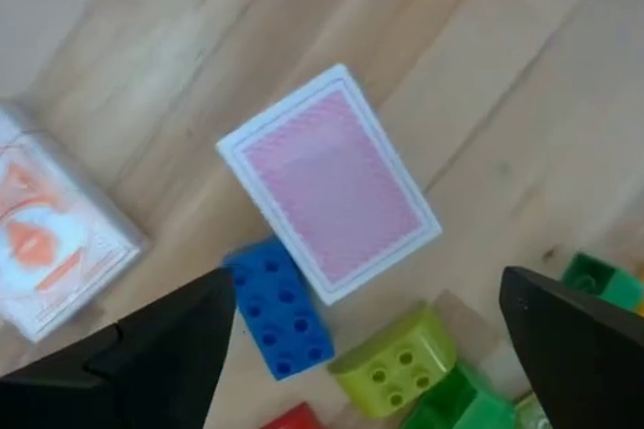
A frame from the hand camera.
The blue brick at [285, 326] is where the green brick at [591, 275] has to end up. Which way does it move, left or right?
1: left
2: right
1
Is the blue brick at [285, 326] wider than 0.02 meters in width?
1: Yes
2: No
1
